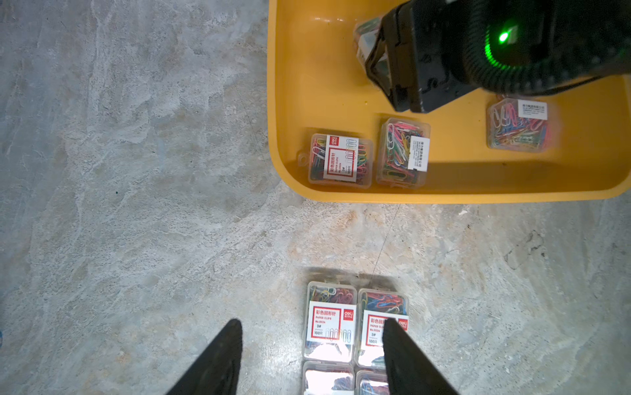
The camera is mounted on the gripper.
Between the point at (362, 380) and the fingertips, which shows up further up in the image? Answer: the fingertips
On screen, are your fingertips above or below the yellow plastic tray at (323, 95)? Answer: below
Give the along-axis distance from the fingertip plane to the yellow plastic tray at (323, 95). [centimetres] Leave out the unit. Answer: 24
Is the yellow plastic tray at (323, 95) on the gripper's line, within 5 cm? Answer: no
